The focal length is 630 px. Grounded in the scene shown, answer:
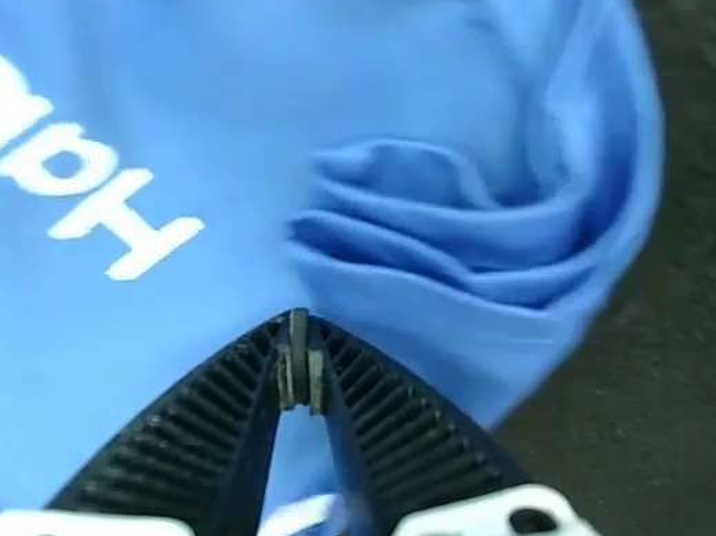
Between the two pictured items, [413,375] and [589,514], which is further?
[589,514]

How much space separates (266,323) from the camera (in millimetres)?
126

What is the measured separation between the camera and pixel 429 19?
0.373 ft

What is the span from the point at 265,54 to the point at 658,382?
0.12 m

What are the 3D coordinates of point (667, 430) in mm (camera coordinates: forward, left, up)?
(165, -80, -42)

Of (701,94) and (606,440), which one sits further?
(606,440)

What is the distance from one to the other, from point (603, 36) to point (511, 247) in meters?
0.04

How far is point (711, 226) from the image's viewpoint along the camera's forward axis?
0.443 feet

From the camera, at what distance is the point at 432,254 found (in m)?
0.13

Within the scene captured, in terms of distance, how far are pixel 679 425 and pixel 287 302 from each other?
0.351 ft

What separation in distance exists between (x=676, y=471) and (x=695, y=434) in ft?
0.05

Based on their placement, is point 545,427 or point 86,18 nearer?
point 86,18

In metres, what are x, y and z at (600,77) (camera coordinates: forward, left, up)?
(0.117, -0.046, 0.036)

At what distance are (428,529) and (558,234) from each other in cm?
7.4

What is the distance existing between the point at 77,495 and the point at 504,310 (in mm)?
89

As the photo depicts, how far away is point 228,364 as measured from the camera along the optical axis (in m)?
0.11

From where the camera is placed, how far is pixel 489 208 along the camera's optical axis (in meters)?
0.13

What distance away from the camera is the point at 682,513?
7.12 inches

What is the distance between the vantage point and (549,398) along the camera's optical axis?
0.16 m

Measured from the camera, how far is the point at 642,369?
155 mm

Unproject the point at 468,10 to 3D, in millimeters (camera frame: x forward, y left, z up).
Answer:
(112, -20, 47)
